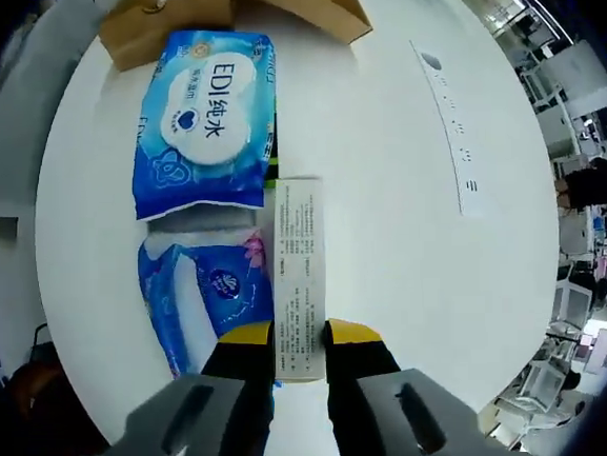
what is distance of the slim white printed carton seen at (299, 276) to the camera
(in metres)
0.114 metres.
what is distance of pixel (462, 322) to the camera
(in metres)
0.217 metres.
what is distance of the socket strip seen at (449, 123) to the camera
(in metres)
0.228 metres.
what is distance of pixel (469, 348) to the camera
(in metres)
0.221 metres.
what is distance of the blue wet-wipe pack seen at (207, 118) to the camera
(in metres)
0.139 metres.
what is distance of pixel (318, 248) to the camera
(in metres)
0.117 metres.
